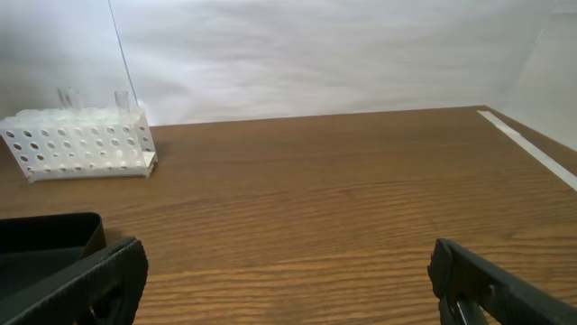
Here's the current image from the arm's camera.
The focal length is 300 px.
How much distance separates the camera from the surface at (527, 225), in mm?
Somewhere near 361 mm.
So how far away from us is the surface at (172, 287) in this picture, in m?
Estimated at 0.290 m.
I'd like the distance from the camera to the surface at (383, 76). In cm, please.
62.3 cm or so.
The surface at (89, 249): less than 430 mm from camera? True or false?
true
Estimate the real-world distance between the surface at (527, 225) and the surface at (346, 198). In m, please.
About 0.221 m.
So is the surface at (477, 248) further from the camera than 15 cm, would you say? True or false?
true
